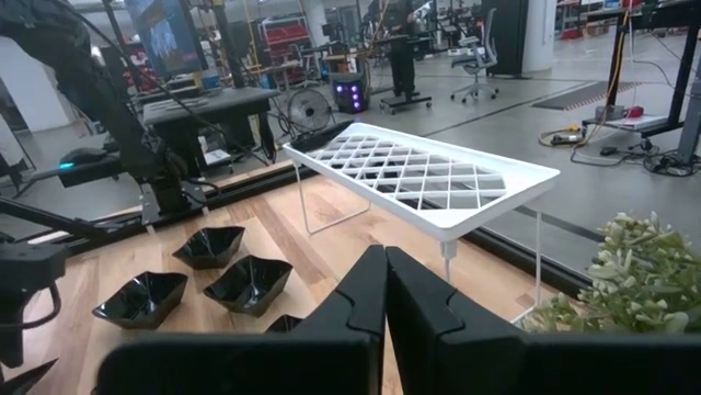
Prompt: does the tool need to go right to center on the plant
Write 1 for yes and 0 for no.
Response: 1

Prompt: Looking at the wrist camera feed, what's the up/down separation between the plant and the gripper's pointing line? Tell me briefly.
Response: Target offset 1.1 inches down.

Prompt: Project the fingertip-to-plant vector onto the approach axis: how long is it? Tell me briefly.
Response: 0.6 inches more.

Prompt: How far does the arm still need to advance before the fingertips are even with the white lattice rack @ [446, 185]? Tell me briefly.
Response: Something like 8.8 inches.

Prompt: Horizontally speaking, is the white lattice rack right of the tool tip? Write 1 for yes and 0 for no.
Response: 1

